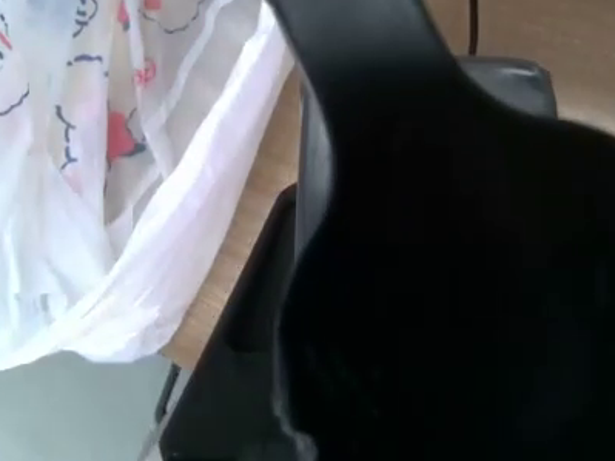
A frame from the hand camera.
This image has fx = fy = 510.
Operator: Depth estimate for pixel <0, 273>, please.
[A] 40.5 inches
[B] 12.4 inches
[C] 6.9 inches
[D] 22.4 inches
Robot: B
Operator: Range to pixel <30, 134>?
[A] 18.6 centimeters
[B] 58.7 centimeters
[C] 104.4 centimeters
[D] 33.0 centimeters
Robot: D
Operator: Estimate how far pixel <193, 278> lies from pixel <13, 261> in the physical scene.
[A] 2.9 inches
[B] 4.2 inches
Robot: B
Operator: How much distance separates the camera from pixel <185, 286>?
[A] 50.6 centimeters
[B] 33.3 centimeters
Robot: B
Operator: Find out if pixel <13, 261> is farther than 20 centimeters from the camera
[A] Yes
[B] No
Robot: A
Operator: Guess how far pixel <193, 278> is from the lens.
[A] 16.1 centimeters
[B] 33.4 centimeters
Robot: B
